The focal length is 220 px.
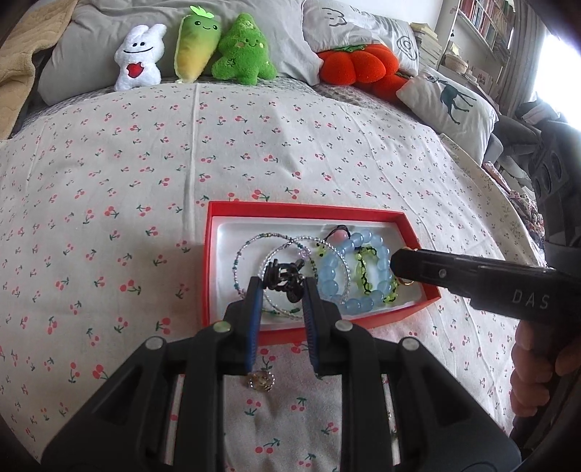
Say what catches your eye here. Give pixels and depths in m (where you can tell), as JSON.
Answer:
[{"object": "bedsheet", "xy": [145, 174], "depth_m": 0.216}, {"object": "small black ornament", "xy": [285, 278], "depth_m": 0.121}, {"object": "red box", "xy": [312, 212], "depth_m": 0.176}, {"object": "blue bead bracelet", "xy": [384, 264]}]

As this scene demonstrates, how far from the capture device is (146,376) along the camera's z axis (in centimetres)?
4.7

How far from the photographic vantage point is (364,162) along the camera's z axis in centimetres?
34.2

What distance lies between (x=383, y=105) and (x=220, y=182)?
66.1cm

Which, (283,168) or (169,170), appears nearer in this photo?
(169,170)

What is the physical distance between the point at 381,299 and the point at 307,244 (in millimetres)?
70

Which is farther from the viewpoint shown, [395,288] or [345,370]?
[395,288]

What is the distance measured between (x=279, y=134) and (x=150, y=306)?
0.266 metres

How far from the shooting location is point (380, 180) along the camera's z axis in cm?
32.6

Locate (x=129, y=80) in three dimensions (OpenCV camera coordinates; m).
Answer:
(-0.329, -0.322, 0.318)

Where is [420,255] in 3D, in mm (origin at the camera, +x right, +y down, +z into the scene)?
(84, 16, 116)

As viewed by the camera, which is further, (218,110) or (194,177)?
(218,110)

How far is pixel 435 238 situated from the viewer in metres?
0.264

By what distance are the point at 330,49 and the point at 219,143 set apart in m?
0.700

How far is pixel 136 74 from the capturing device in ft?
1.045

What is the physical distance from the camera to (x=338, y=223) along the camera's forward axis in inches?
7.24

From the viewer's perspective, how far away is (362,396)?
4.5 centimetres

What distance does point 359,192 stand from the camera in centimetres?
28.1
